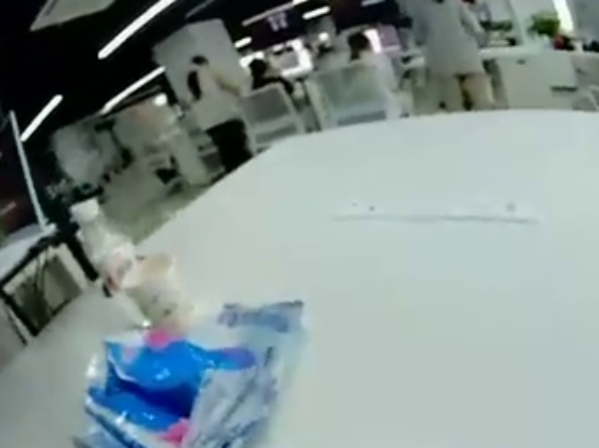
Question: Please compare pixel (384, 342) and pixel (298, 408) and say which is nearer to the camera.
Answer: Pixel (298, 408)

Question: Give me the depth of pixel (293, 321).
Answer: 0.33 m

Question: i need the depth for pixel (4, 223)
Answer: 0.69 m

